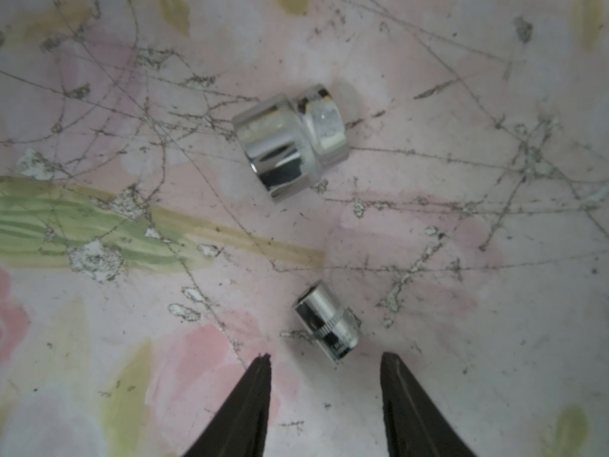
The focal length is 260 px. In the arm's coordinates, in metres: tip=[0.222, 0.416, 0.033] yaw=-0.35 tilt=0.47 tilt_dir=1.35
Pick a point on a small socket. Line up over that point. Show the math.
Small socket: pixel (327, 320)
Where the gripper would land: (327, 346)
Gap right in the picture ≈ 0.001 m
Gap up in the picture ≈ 0.016 m
Picture right, in the arm's axes = (cos(yaw), sin(yaw)) = (cos(-0.35), sin(-0.35)) = (0.939, -0.343)
Picture up, in the arm's axes = (-sin(yaw), cos(yaw)) = (0.343, 0.939)
Move = gap right × picture right + gap up × picture up = 0.001 × (0.939, -0.343) + 0.016 × (0.343, 0.939) = (0.006, 0.015) m
New position = tip + move = (0.222, 0.416) + (0.006, 0.015) = (0.228, 0.431) m
Distance to move = √(0.006² + 0.015²) = 0.016 m
Lined up before the move (within 0.02 m)? 0.016 < 0.02, so yes
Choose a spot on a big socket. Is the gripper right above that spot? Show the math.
Big socket: pixel (291, 139)
Where the gripper would land: (327, 346)
Gap right in the picture ≈ -0.009 m
Gap up in the picture ≈ 0.075 m
Picture right, in the arm's axes = (cos(yaw), sin(yaw)) = (cos(-0.35), sin(-0.35)) = (0.939, -0.343)
Picture up, in the arm's axes = (-sin(yaw), cos(yaw)) = (0.343, 0.939)
Move = gap right × picture right + gap up × picture up = -0.009 × (0.939, -0.343) + 0.075 × (0.343, 0.939) = (0.017, 0.074) m
New position = tip + move = (0.222, 0.416) + (0.017, 0.074) = (0.239, 0.490) m
Distance to move = √(0.017² + 0.074²) = 0.076 m
Lined up (within 0.02 m)? 0.076 ≥ 0.02, so no
